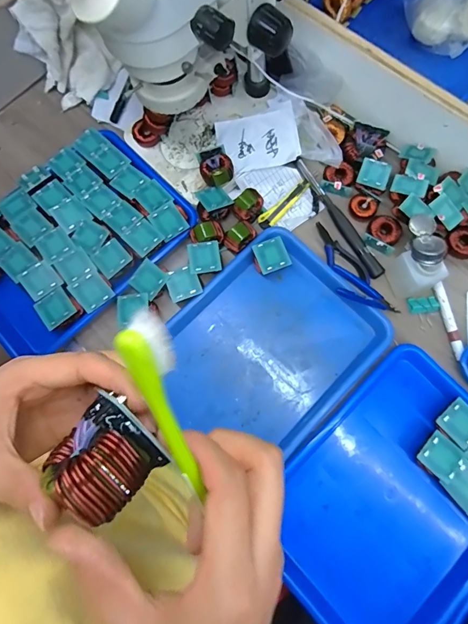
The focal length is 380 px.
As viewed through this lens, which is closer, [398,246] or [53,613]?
[53,613]

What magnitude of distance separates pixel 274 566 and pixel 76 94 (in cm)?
74.8

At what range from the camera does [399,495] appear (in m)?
0.501

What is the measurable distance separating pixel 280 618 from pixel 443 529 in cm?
36.0

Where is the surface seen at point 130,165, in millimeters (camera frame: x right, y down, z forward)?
(-160, -233, 590)

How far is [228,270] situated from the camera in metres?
0.562

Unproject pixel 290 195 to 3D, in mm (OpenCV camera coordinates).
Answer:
(96, -194, 598)

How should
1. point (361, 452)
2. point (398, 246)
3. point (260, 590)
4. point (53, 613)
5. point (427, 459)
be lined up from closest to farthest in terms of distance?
point (260, 590), point (53, 613), point (427, 459), point (361, 452), point (398, 246)

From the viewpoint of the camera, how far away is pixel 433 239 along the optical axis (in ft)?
1.537

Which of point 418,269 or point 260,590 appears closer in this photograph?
point 260,590

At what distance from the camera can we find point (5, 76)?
64.1 centimetres

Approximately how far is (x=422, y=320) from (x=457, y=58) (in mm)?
471

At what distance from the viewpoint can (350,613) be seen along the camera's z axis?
0.481 meters

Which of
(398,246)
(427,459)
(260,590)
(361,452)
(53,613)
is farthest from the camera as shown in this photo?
(398,246)

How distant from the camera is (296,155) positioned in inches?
22.23

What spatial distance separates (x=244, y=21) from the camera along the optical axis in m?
0.447

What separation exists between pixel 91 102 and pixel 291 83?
0.353m

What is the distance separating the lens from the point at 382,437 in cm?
51.8

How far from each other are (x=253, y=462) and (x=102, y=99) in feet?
2.308

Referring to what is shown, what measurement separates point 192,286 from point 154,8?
0.324 metres

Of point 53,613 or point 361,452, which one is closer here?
point 53,613

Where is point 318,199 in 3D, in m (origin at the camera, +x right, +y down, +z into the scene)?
(0.140, -0.185, 0.591)

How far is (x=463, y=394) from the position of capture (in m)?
0.485
